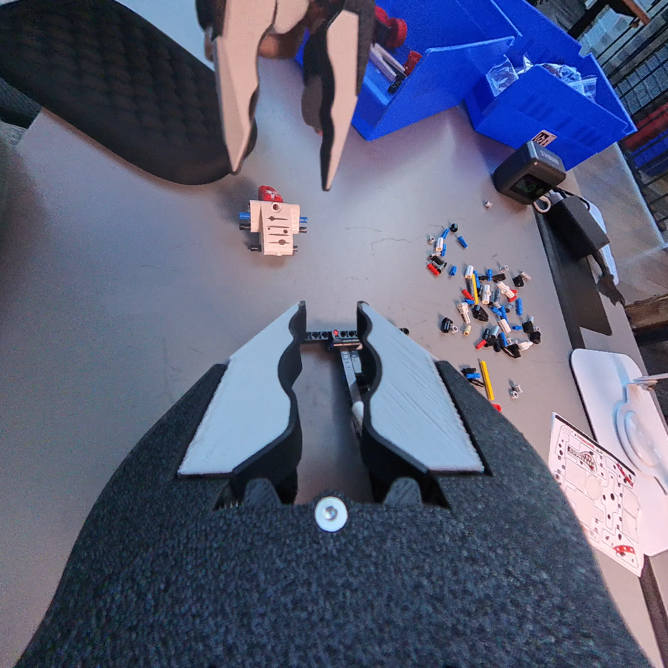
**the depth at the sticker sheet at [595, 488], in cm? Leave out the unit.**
29.4

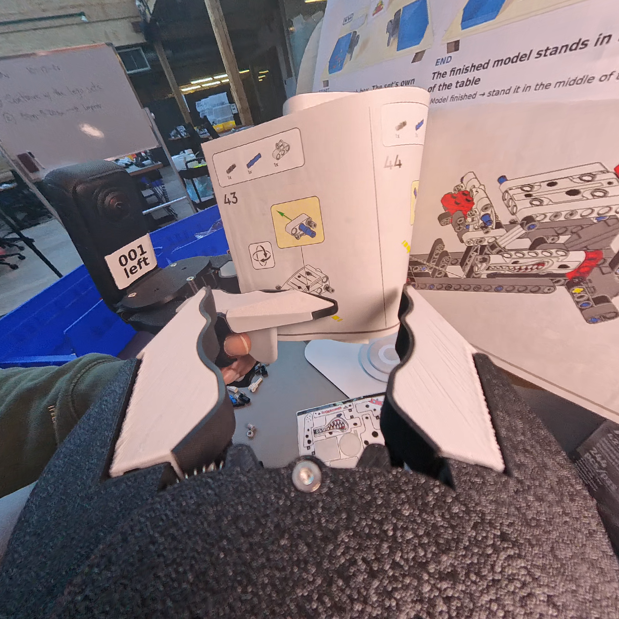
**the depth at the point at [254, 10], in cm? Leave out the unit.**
479.5

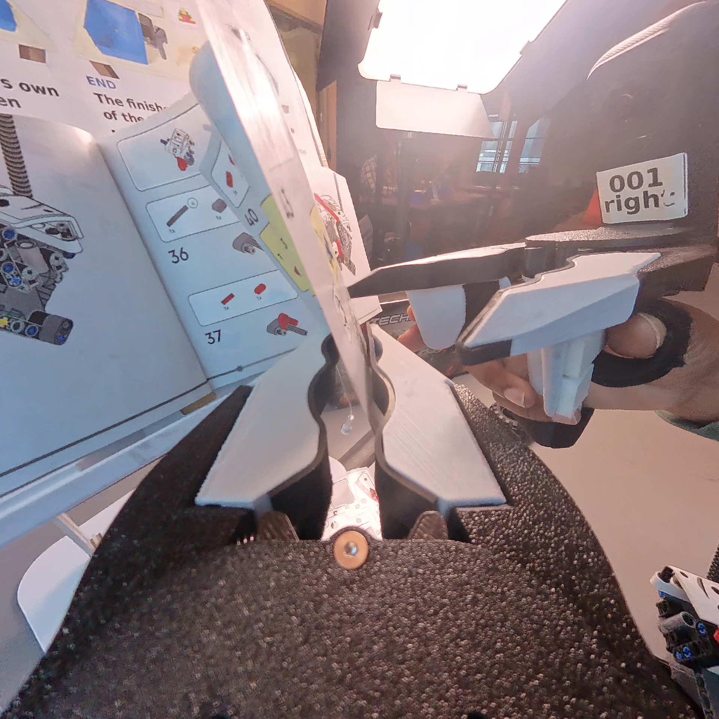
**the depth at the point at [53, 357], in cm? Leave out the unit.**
11.5

